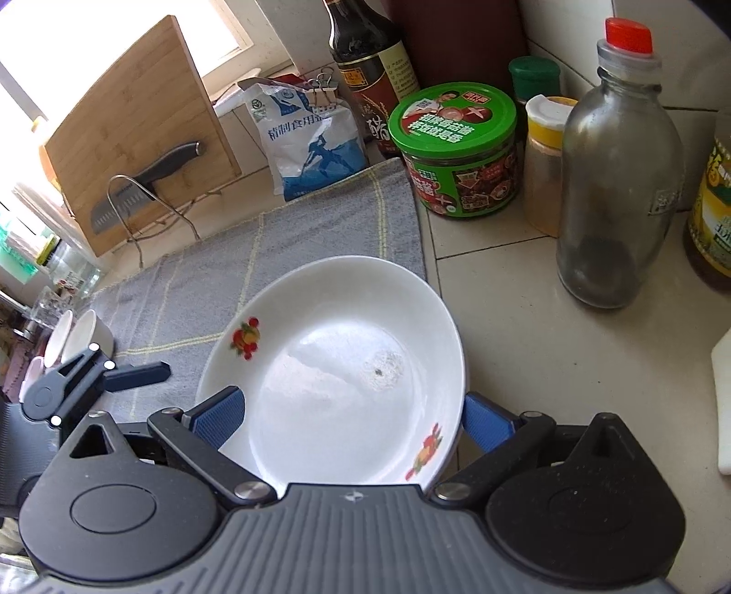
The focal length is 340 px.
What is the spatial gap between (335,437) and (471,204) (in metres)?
0.199

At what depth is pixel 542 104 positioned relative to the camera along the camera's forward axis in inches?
6.58

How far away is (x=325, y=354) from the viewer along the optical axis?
8.22 inches

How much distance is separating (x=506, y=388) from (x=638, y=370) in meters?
0.092

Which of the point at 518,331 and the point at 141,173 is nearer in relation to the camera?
the point at 518,331

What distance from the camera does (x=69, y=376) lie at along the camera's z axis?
0.185 meters

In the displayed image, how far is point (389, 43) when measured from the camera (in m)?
0.227

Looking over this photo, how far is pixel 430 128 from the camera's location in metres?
0.226

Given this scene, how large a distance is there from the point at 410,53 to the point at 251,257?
0.268m

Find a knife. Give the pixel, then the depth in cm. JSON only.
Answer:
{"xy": [146, 183], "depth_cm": 37.7}

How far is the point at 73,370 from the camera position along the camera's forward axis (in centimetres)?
19.0

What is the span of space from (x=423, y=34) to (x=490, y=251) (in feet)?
0.674

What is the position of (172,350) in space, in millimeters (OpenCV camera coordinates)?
(-202, 41, 338)

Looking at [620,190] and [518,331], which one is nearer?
[620,190]

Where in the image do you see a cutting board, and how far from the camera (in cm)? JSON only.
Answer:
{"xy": [133, 151], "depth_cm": 36.3}

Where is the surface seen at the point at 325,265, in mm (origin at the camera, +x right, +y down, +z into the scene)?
(-18, -30, 211)

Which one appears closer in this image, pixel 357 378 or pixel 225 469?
pixel 225 469

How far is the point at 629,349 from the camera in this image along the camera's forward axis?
165mm

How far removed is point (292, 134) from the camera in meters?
0.334
